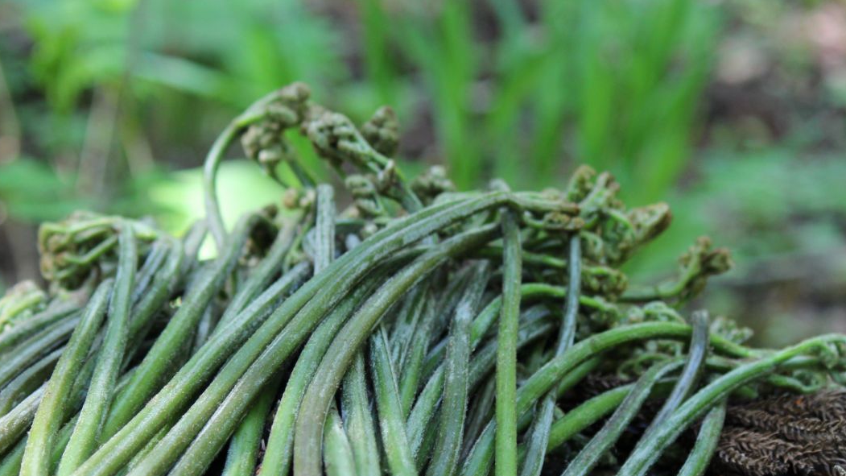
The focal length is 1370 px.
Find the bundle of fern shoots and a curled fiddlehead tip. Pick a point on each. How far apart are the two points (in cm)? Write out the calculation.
Bundle of fern shoots: pixel (301, 433), depth: about 43.9 cm
Curled fiddlehead tip: pixel (274, 125), depth: about 59.4 cm
Gap across the image: about 12.9 cm
Depth gap = 59.4 - 43.9 = 15.5 cm
Distance = sqrt(gap across the image^2 + depth gap^2) = sqrt(12.9^2 + 15.5^2) = 20.2 cm
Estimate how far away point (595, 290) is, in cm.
57.7
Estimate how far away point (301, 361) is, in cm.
47.3
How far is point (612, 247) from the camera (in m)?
0.598
